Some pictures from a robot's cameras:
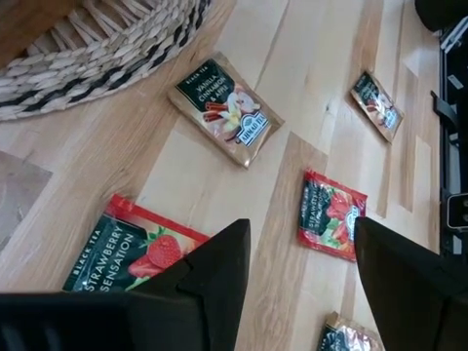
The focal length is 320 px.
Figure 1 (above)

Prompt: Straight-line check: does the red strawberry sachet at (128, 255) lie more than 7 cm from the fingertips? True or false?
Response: True.

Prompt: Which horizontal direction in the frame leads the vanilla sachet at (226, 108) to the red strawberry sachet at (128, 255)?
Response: left

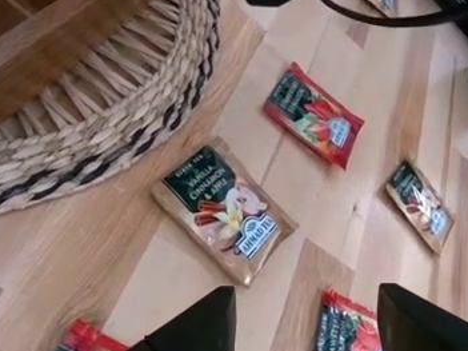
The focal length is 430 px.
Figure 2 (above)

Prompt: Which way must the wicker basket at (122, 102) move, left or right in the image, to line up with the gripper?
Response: right

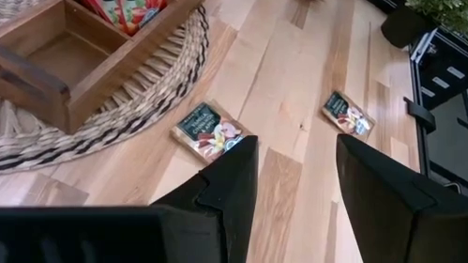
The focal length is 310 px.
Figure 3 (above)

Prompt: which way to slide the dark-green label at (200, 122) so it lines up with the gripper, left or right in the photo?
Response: right

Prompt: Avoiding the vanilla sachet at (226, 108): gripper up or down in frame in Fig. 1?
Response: down

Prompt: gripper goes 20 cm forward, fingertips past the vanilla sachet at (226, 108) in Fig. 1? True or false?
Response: True.

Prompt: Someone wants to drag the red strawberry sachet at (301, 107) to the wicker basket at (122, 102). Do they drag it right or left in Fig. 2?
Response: left

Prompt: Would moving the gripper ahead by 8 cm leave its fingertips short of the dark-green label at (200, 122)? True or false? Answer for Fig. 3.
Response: True.

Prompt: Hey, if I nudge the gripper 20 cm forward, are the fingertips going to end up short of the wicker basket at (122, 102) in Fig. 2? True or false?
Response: False.

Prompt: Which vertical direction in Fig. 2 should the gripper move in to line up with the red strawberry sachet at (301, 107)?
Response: up

